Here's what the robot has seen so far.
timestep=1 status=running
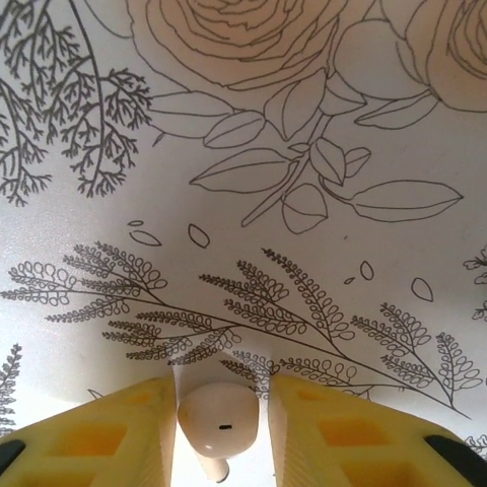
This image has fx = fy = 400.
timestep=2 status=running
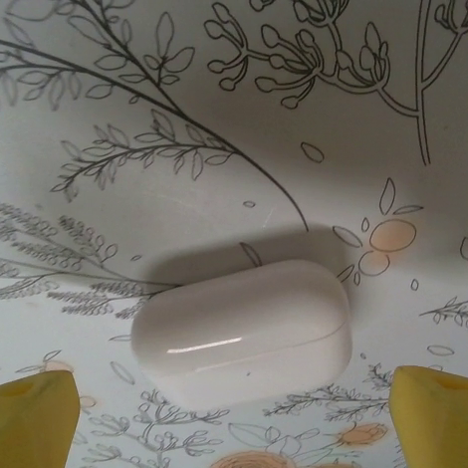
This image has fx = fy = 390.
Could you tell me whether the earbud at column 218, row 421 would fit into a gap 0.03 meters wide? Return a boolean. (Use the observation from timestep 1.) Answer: True
